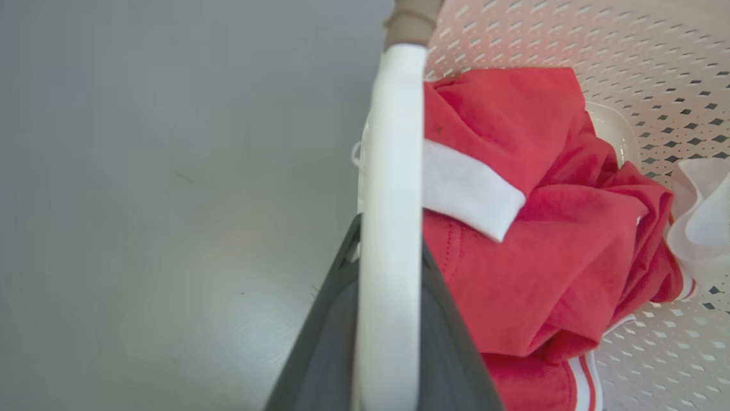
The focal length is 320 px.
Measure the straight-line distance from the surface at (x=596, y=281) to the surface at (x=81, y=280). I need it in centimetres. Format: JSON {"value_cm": 28.4}
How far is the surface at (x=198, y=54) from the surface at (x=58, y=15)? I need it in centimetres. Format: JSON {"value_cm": 8.0}
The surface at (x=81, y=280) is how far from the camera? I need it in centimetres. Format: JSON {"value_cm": 19.2}
